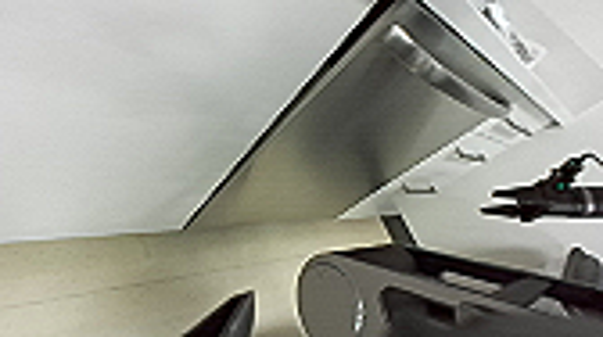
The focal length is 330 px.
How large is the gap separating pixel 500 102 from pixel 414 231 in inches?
34.11

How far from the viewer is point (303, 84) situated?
51.3 cm

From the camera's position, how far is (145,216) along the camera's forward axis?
74.7 centimetres

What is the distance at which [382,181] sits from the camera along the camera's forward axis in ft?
3.48

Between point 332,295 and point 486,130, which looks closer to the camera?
point 332,295

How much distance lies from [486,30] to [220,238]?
867 mm

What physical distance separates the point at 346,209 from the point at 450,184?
0.53m

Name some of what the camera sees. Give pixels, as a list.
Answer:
- dishwasher (360, 145)

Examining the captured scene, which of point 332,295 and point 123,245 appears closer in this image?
point 332,295

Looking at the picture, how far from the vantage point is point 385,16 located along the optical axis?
427mm

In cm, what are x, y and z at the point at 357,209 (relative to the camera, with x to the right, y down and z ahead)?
(21.7, 16.2, 126.8)

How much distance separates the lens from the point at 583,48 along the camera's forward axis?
1.15 metres

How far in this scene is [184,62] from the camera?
0.41m

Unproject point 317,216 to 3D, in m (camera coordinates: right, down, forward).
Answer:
(0.059, 0.176, 1.173)

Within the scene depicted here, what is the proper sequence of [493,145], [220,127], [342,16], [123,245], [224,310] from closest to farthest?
[224,310] < [342,16] < [220,127] < [123,245] < [493,145]

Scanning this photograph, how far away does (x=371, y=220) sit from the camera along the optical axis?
161.1 cm

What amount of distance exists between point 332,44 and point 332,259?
30.5cm

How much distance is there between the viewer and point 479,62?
0.60 m
